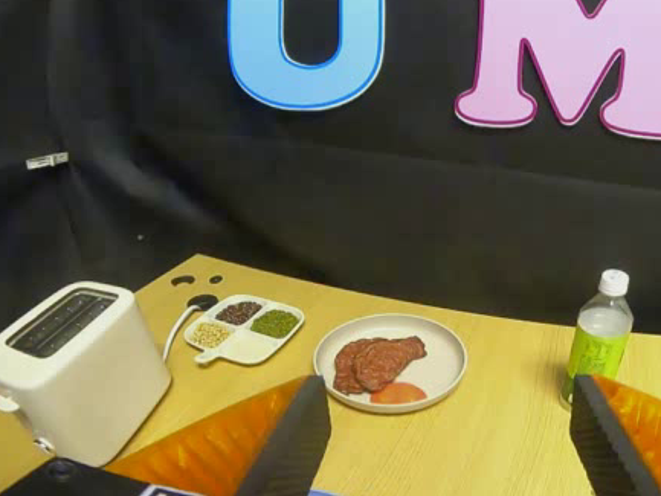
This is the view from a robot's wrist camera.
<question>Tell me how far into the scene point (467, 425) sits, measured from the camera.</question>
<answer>Approximately 21.0 in.</answer>
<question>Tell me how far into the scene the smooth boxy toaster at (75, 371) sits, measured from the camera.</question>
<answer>Approximately 17.9 in.</answer>
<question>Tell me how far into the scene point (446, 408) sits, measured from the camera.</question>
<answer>Approximately 22.3 in.</answer>
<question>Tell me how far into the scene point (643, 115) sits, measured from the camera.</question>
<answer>Approximately 21.4 in.</answer>
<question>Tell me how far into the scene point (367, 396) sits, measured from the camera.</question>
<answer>Approximately 23.6 in.</answer>
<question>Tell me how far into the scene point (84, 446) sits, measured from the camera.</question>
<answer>Approximately 17.9 in.</answer>
